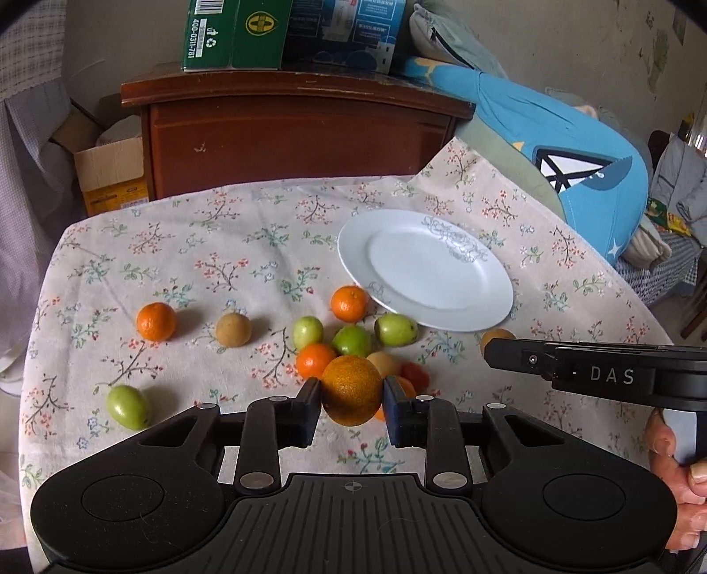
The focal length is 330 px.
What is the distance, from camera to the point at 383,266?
34.6 centimetres

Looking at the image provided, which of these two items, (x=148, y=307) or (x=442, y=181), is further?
(x=442, y=181)

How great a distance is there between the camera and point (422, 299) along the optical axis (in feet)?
1.057

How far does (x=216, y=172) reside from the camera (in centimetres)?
37.4

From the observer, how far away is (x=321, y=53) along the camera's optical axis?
0.495 meters

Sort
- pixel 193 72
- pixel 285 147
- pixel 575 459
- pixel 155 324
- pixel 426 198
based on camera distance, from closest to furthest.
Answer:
pixel 575 459
pixel 155 324
pixel 193 72
pixel 285 147
pixel 426 198

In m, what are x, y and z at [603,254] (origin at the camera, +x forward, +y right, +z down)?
(0.314, 0.303, -0.062)

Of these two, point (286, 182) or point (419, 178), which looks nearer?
point (286, 182)

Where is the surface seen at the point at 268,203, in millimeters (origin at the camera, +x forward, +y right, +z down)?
(386, -107, -126)

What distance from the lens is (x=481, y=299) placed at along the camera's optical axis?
34.0 cm

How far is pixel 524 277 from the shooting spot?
1.320ft

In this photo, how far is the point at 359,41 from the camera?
477 millimetres

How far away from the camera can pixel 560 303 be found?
1.220 feet

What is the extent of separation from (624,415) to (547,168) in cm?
31.7

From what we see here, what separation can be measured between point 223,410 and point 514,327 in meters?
0.290

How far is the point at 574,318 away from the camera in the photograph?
0.358 metres

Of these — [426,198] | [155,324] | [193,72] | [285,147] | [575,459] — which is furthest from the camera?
[426,198]

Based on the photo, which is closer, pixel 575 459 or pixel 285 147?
pixel 575 459

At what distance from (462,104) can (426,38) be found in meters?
0.174

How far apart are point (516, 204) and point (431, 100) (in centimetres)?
19.3

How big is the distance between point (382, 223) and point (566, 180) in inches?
9.74

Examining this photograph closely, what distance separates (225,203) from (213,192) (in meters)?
0.033

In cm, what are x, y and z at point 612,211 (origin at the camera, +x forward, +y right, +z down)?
(28.9, 30.2, -11.0)
